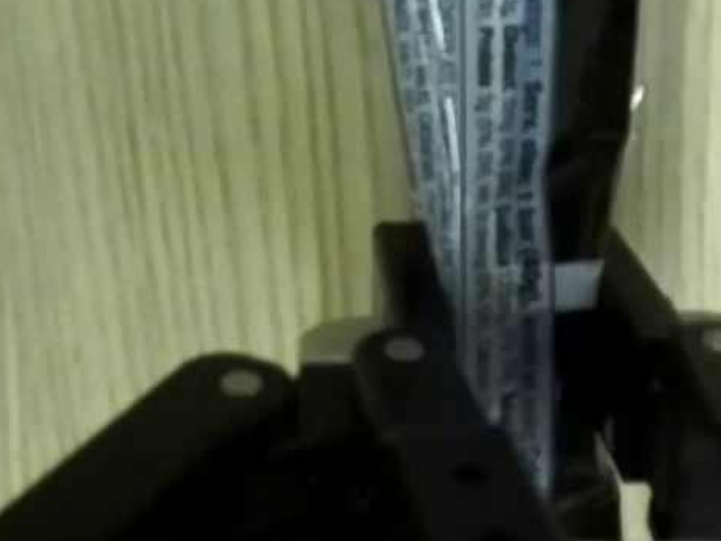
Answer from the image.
pixel <320, 106> range from camera ... 17.6 cm
measured depth of pixel <349, 89> ... 17.6 cm
extra depth of pixel <28, 275> over pixel <484, 348> ... 3.0 cm
pixel <484, 348> to pixel <234, 267> dist ... 5.0 cm
pixel <267, 30> z-depth ... 17.2 cm
pixel <234, 267> z-depth ... 18.3 cm
measured depth of pixel <210, 434> ... 11.2 cm
